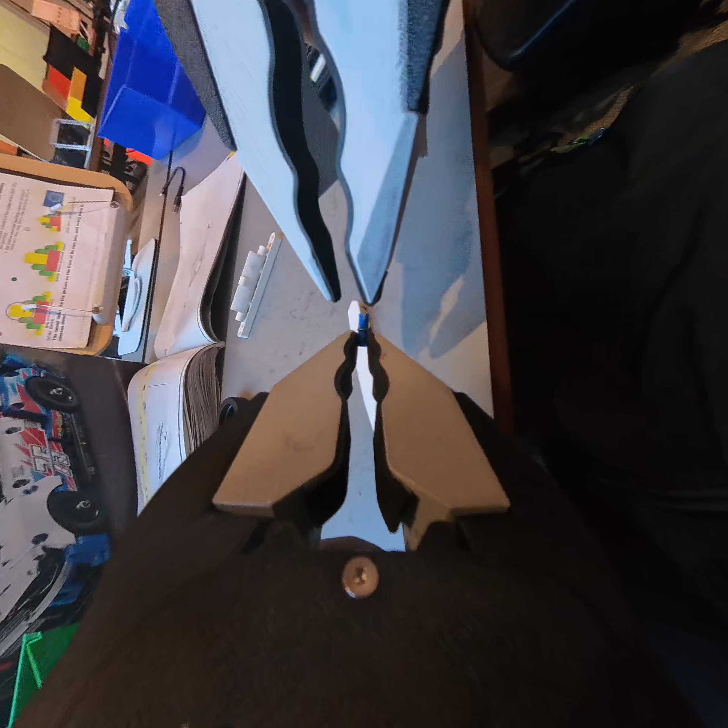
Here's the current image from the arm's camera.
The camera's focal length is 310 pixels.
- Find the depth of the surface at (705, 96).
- approximately 15.7 cm
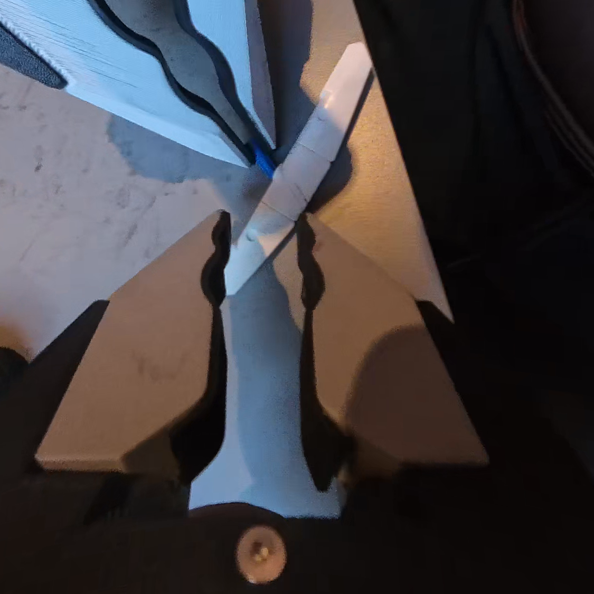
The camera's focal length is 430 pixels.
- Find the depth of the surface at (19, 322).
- approximately 18.3 cm
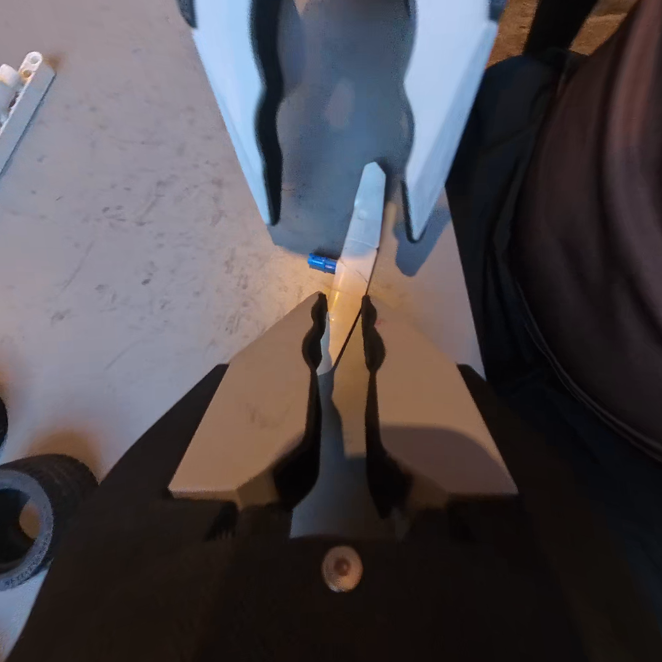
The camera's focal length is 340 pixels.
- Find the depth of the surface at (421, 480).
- approximately 6.5 cm
